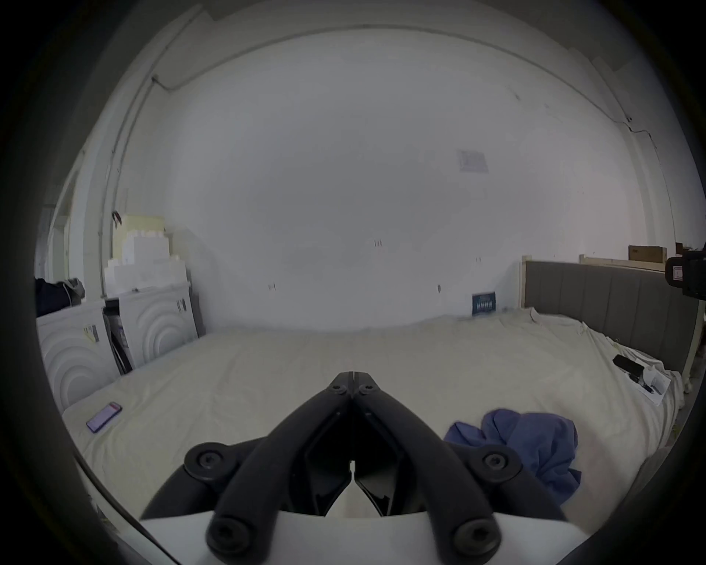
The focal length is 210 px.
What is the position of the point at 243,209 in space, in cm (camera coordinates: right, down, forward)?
(-69.5, -46.8, 114.8)

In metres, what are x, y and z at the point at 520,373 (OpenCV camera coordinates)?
(0.506, 0.276, 0.461)

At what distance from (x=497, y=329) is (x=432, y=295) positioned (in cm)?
42.7

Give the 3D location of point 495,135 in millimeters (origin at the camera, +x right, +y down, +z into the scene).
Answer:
(1000, -1037, 997)

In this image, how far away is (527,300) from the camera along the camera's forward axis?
3.220 ft

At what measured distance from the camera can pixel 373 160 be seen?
3.541ft

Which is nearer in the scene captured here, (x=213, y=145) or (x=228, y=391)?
(x=228, y=391)

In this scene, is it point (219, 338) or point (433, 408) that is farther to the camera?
point (219, 338)

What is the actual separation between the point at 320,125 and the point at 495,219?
1.251m

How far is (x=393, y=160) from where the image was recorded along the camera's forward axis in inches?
42.27

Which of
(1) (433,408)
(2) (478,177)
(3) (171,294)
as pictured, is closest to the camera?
(1) (433,408)

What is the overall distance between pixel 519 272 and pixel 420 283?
0.710 metres

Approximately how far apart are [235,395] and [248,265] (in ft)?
2.850

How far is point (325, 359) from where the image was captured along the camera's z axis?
758mm

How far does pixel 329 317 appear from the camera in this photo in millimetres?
1193

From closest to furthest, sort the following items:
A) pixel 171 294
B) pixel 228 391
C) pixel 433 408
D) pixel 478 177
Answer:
1. pixel 433 408
2. pixel 228 391
3. pixel 171 294
4. pixel 478 177

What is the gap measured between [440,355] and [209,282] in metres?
1.441

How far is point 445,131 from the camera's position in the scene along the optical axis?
102.6 centimetres

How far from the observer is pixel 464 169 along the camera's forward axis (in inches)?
41.48

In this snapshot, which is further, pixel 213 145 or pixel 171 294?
pixel 213 145

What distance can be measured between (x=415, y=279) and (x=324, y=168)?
32.80 inches

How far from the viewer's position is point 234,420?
398mm

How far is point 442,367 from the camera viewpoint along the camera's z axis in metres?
0.610
